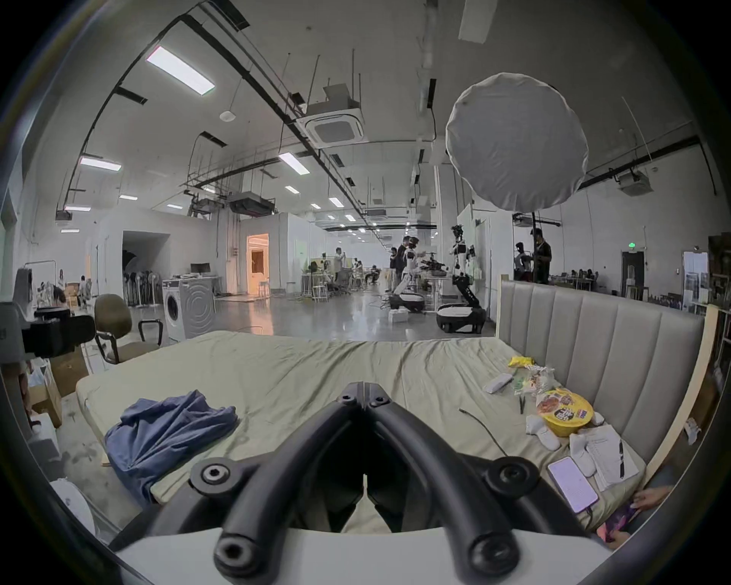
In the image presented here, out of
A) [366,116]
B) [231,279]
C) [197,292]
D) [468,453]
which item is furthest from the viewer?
[231,279]

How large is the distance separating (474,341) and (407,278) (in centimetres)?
312.3

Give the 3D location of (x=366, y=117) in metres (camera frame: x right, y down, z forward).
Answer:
(0.018, -4.809, 4.683)

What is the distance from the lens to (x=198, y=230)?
606.2cm

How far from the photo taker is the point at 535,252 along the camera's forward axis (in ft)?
4.019

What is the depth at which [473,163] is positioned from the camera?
1.013 m

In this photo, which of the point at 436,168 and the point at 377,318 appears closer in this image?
the point at 377,318

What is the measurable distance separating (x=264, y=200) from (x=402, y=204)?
16.700 ft

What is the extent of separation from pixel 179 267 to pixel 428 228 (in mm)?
8642

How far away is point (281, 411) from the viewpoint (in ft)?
1.817

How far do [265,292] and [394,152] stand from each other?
6.534 meters

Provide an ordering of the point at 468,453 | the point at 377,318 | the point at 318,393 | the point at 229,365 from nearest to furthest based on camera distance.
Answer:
the point at 468,453
the point at 318,393
the point at 229,365
the point at 377,318

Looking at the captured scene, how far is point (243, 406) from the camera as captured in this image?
0.546m

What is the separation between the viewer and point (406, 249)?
4377 mm

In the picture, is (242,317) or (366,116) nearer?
(242,317)

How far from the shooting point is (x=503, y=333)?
1.056 m

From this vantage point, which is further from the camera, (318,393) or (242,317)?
(242,317)

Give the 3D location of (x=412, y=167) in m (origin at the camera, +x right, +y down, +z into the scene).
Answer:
(1.665, -4.444, 6.704)

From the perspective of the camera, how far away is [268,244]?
7.108 metres

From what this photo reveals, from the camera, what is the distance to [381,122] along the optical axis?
4860 mm

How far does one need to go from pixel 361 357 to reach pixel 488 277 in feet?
10.576

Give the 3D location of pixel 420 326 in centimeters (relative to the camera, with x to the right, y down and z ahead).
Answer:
(85.4, 52.7, 327.9)

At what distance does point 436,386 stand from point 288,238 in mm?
7240
